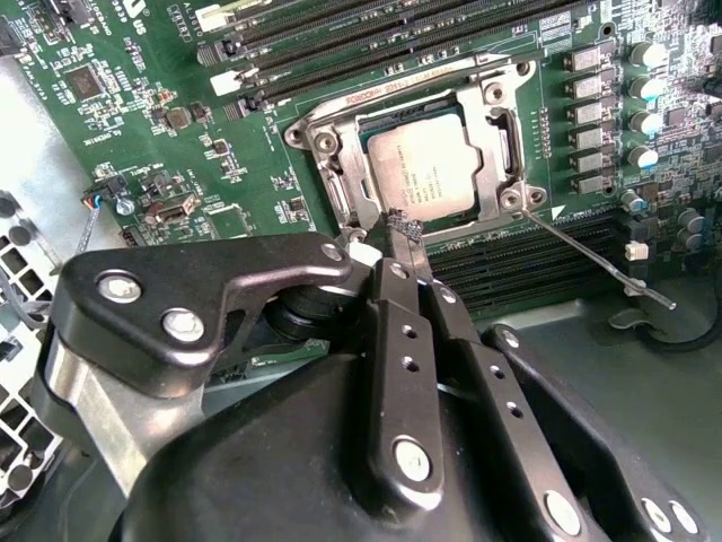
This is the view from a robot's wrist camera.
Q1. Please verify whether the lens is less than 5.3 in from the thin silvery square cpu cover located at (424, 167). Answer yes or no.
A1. No

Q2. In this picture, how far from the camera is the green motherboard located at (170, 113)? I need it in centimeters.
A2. 18.0 cm, roughly.

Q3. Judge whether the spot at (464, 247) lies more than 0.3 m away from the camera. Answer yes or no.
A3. No

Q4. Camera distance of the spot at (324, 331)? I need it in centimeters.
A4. Roughly 11.1 cm from the viewpoint.

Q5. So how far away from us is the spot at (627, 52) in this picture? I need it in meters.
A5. Its depth is about 0.169 m.

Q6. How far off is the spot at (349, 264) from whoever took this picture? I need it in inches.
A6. Around 4.4 in.

